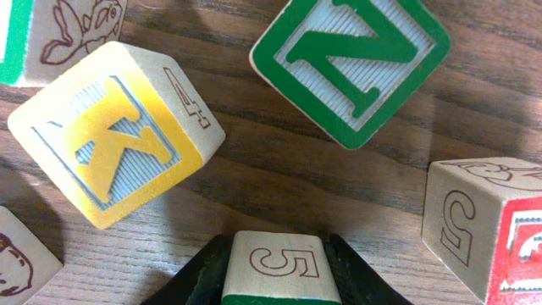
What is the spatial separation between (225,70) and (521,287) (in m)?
0.096

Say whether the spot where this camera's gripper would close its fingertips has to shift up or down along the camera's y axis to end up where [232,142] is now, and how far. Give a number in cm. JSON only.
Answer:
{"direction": "up", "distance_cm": 3.7}

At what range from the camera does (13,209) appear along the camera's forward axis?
92 millimetres

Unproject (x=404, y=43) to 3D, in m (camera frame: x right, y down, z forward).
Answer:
(0.025, -0.021, 0.052)

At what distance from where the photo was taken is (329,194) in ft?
0.304

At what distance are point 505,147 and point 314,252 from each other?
0.236ft

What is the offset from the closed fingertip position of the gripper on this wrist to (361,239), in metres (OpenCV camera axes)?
(0.032, -0.003, 0.002)

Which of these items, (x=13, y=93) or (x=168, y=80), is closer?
(x=168, y=80)

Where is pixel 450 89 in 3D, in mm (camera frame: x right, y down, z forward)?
(55, -20, 85)

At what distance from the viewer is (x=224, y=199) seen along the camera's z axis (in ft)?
0.303

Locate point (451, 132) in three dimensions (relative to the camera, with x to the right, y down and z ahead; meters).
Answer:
(0.058, -0.007, 0.088)

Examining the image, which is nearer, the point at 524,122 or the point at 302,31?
the point at 302,31

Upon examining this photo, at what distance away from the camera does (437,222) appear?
87mm

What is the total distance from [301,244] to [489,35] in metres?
0.084

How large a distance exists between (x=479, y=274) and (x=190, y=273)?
2.90 inches

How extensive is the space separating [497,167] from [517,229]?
0.079 feet

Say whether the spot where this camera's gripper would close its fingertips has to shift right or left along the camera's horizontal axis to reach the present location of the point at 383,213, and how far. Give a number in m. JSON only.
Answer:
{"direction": "right", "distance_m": 0.039}

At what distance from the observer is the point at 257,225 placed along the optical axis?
0.095 metres

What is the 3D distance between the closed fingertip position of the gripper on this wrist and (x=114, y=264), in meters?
0.056

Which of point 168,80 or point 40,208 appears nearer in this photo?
point 168,80

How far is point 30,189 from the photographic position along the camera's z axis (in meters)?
0.090

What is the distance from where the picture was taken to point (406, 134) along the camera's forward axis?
88mm

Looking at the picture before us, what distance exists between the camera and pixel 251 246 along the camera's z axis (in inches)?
3.32

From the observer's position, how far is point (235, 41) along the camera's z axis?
0.263 ft
